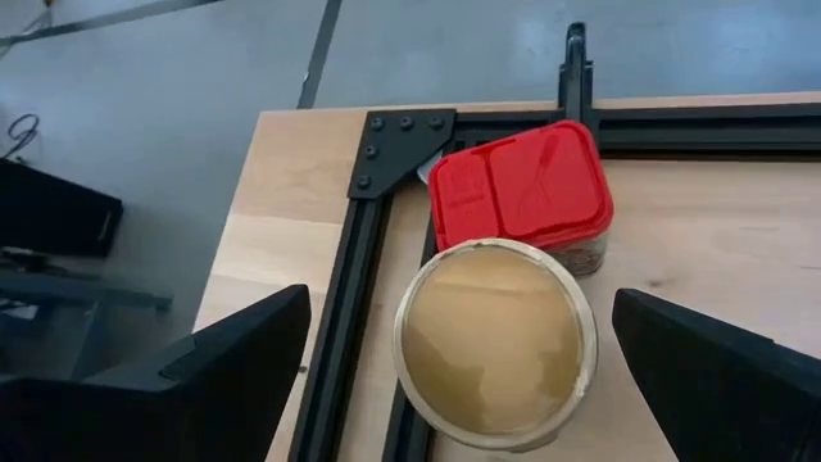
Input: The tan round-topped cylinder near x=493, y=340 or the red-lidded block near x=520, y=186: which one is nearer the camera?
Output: The tan round-topped cylinder.
